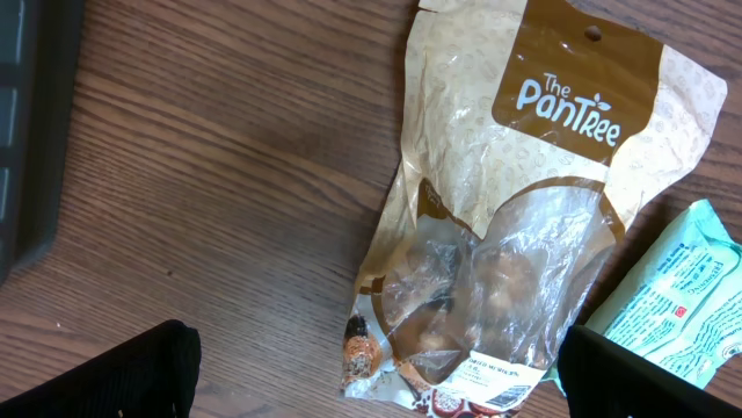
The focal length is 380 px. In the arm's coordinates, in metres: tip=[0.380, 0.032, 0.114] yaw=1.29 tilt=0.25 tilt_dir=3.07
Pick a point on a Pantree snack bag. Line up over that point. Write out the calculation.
Pantree snack bag: pixel (562, 109)
Spot straight below the gripper: (381, 226)
Error right in the image ≈ 0.076 m
Error up in the image ≈ 0.061 m
Image right, in the arm's axes = (cos(yaw), sin(yaw)) = (cos(1.29), sin(1.29)) = (0.277, 0.961)
Image up, in the arm's axes = (-sin(yaw), cos(yaw)) = (-0.961, 0.277)
Move = error right × image right + error up × image up = 0.076 × (0.277, 0.961) + 0.061 × (-0.961, 0.277) = (-0.038, 0.090) m
New position = tip + move = (0.380, 0.032) + (-0.038, 0.090) = (0.342, 0.122) m
Length of the move = √((-0.038)² + 0.090²) = 0.098 m
Already lined up (within 0.02 m)? 0.098 ≥ 0.02, so no
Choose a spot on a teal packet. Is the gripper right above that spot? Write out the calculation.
Teal packet: pixel (668, 315)
Spot straight below the gripper: (381, 226)
Error right in the image ≈ 0.146 m
Error up in the image ≈ -0.036 m
Image right, in the arm's axes = (cos(yaw), sin(yaw)) = (cos(1.29), sin(1.29)) = (0.277, 0.961)
Image up, in the arm's axes = (-sin(yaw), cos(yaw)) = (-0.961, 0.277)
Move = error right × image right + error up × image up = 0.146 × (0.277, 0.961) + (-0.036) × (-0.961, 0.277) = (0.075, 0.130) m
New position = tip + move = (0.380, 0.032) + (0.075, 0.130) = (0.455, 0.162) m
Length of the move = √(0.075² + 0.130²) = 0.150 m
Lined up (within 0.02 m)? 0.150 ≥ 0.02, so no
